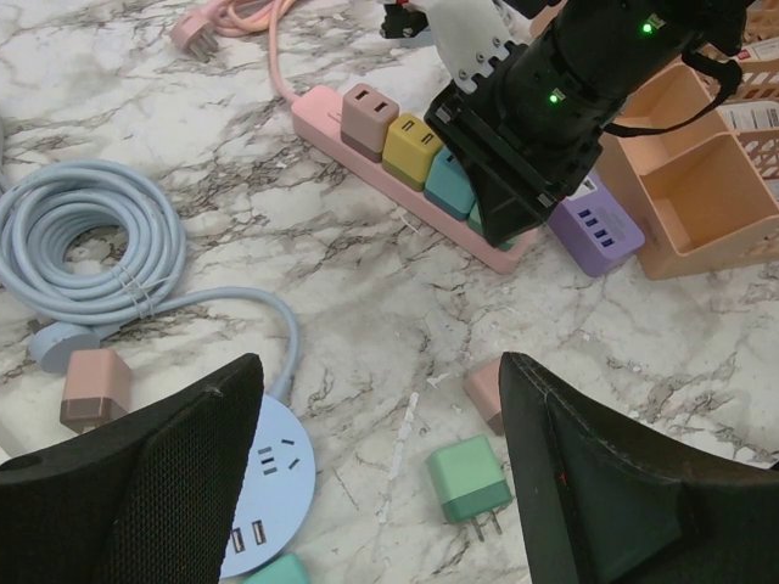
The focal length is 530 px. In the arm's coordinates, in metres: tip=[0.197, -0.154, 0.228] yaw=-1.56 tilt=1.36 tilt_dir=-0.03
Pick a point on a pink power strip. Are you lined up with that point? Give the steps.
Pink power strip: at (317, 108)
Where the gripper would land if it went straight down: (339, 481)
Offset right in the picture ≈ -0.036 m
Offset up in the picture ≈ 0.295 m
Picture right, in the arm's axes = (cos(yaw), sin(yaw)) = (cos(-1.56), sin(-1.56)) = (0.011, -1.000)
Picture up, in the arm's axes = (-sin(yaw), cos(yaw)) = (1.000, 0.011)
Move = offset right × picture right + offset up × picture up = -0.036 × (0.011, -1.000) + 0.295 × (1.000, 0.011) = (0.295, 0.039) m
Goal = tip + move = (0.197, -0.154) + (0.295, 0.039) = (0.492, -0.115) m
Distance to move = √(0.295² + 0.039²) = 0.298 m
Lined up (within 0.02 m)? 0.298 ≥ 0.02, so no
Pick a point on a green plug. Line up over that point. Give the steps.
Green plug: at (471, 487)
Where the gripper would land if it went straight down: (339, 481)
Offset right in the picture ≈ 0.081 m
Offset up in the picture ≈ -0.006 m
Picture right, in the arm's axes = (cos(yaw), sin(yaw)) = (cos(-1.56), sin(-1.56)) = (0.011, -1.000)
Picture up, in the arm's axes = (-sin(yaw), cos(yaw)) = (1.000, 0.011)
Move = offset right × picture right + offset up × picture up = 0.081 × (0.011, -1.000) + (-0.006) × (1.000, 0.011) = (-0.005, -0.081) m
Goal = tip + move = (0.197, -0.154) + (-0.005, -0.081) = (0.192, -0.235) m
Distance to move = √((-0.005)² + (-0.081)²) = 0.081 m
Lined up to begin with (within 0.02 m)? 0.081 ≥ 0.02, so no
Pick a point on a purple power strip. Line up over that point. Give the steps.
Purple power strip: at (600, 236)
Where the gripper would land if it went straight down: (339, 481)
Offset right in the picture ≈ 0.205 m
Offset up in the picture ≈ 0.194 m
Picture right, in the arm's axes = (cos(yaw), sin(yaw)) = (cos(-1.56), sin(-1.56)) = (0.011, -1.000)
Picture up, in the arm's axes = (-sin(yaw), cos(yaw)) = (1.000, 0.011)
Move = offset right × picture right + offset up × picture up = 0.205 × (0.011, -1.000) + 0.194 × (1.000, 0.011) = (0.196, -0.203) m
Goal = tip + move = (0.197, -0.154) + (0.196, -0.203) = (0.393, -0.357) m
Distance to move = √(0.196² + (-0.203)²) = 0.282 m
Lined up to begin with (within 0.02 m)? 0.282 ≥ 0.02, so no
